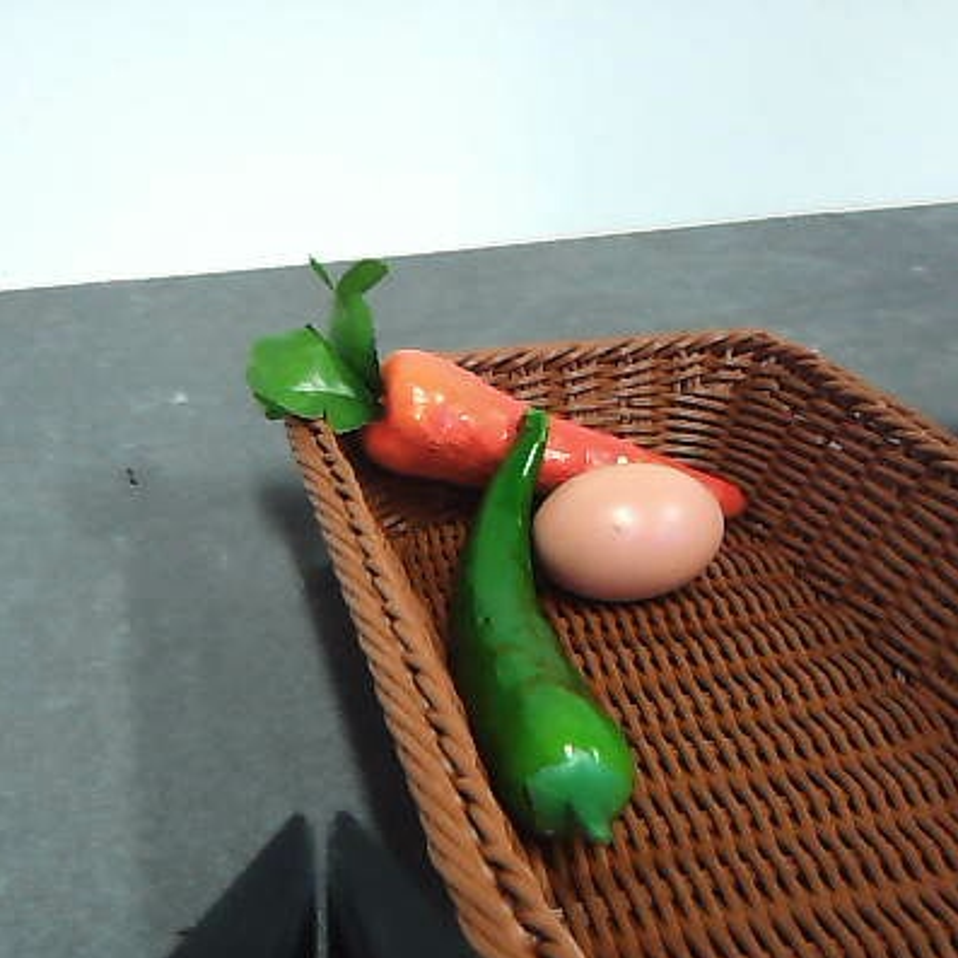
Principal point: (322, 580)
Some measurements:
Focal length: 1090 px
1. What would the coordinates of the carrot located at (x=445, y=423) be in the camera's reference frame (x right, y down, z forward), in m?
(0.041, -0.053, 0.368)
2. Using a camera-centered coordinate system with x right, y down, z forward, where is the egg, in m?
(0.094, -0.016, 0.338)
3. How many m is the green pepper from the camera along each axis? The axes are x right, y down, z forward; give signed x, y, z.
(0.054, 0.039, 0.255)
